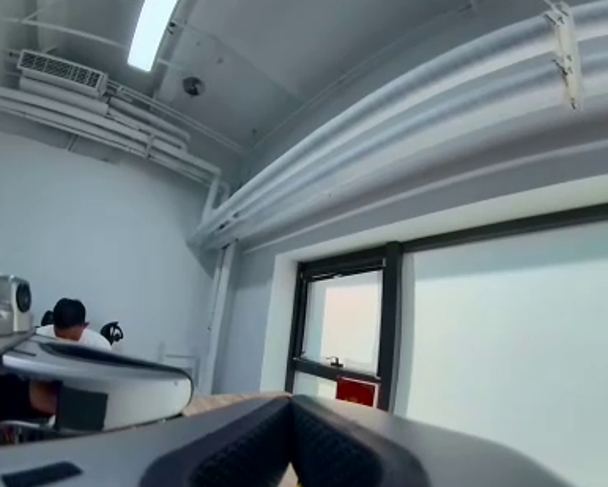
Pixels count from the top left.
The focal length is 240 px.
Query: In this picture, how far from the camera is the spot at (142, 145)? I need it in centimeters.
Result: From the viewpoint of this photo, the spot at (142, 145) is 209 cm away.
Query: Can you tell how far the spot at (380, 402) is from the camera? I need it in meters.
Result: Relative to the camera, the spot at (380, 402) sits at a depth of 1.18 m.
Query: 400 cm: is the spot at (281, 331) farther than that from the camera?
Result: no
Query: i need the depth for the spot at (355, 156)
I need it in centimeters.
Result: Along the camera's viewing axis, the spot at (355, 156) is 114 cm out.
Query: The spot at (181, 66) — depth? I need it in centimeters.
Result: The depth of the spot at (181, 66) is 180 cm.
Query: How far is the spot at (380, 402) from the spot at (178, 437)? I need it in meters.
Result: The estimated distance from the spot at (178, 437) to the spot at (380, 402) is 1.51 m.
